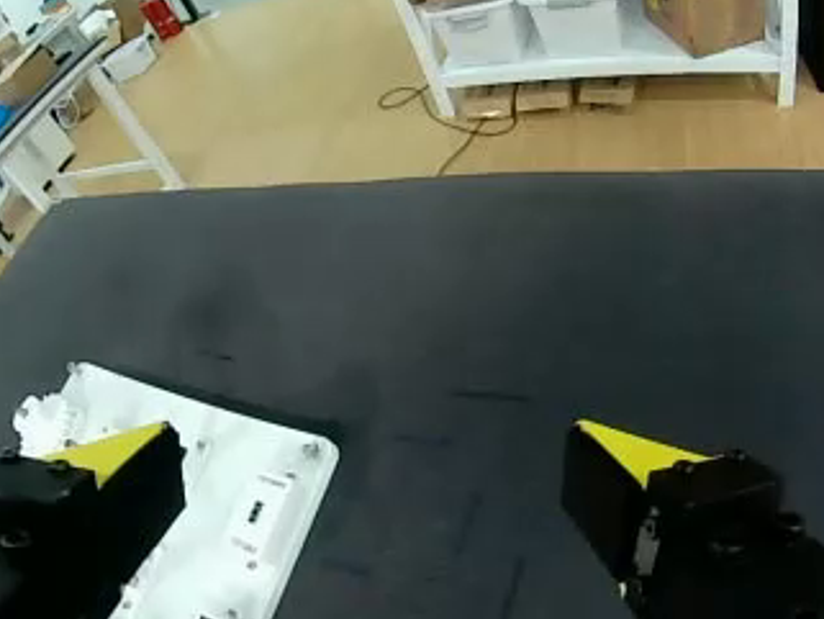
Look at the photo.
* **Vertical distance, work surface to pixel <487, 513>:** 0 millimetres
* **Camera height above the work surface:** 271 millimetres
